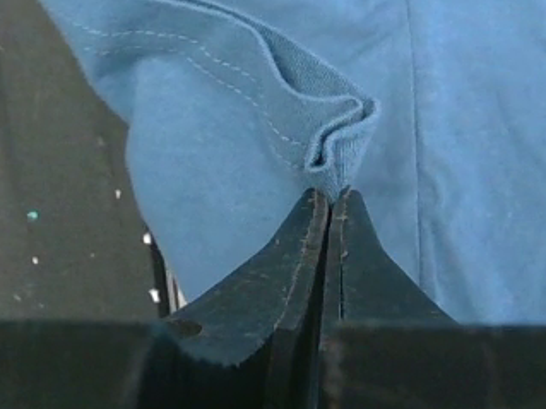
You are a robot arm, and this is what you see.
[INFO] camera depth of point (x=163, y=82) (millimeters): 185
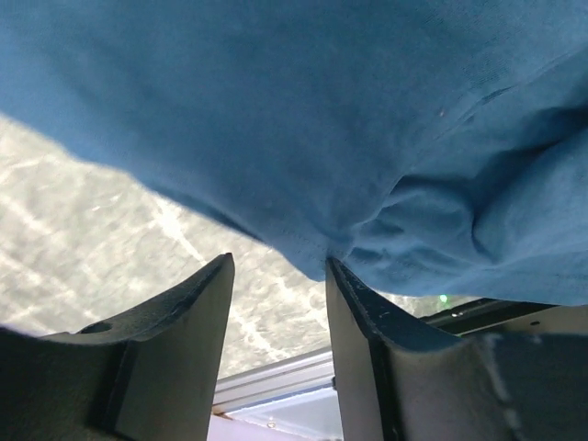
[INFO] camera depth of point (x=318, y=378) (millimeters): 344
